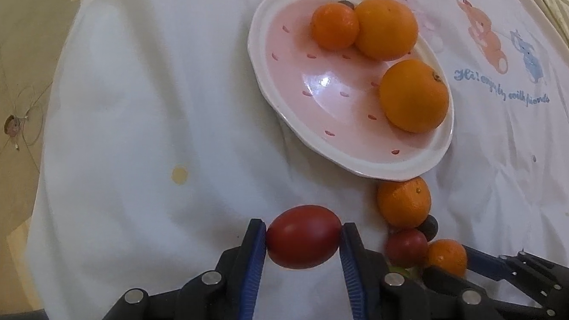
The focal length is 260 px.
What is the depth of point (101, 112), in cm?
13.3
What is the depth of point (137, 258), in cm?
12.0
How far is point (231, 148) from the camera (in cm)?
15.9
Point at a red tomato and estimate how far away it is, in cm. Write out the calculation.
Pixel: (303, 236)
Opposite edges: (303, 205), (303, 268)
Apparent span = 268 - 205 = 63 px
Physical span ≈ 2.9 cm
Depth = focal length × physical span / apparent span = 260 × 2.9 / 63 = 12.0 cm
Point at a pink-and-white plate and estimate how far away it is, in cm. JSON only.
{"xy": [325, 93], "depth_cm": 20.7}
